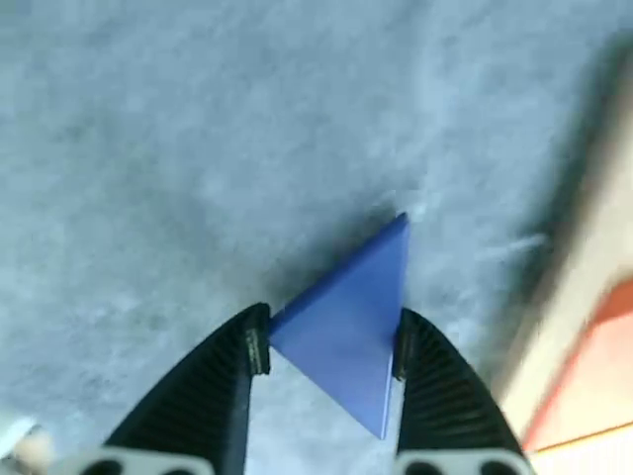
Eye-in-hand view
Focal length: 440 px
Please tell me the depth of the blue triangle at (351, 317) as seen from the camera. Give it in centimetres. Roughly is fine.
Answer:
Around 11cm.
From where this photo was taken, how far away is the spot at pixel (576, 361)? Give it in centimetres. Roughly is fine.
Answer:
11cm from the camera.
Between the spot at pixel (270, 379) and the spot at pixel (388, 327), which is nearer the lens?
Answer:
The spot at pixel (388, 327) is closer.
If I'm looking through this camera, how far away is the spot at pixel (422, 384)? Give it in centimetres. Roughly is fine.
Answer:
9cm from the camera.
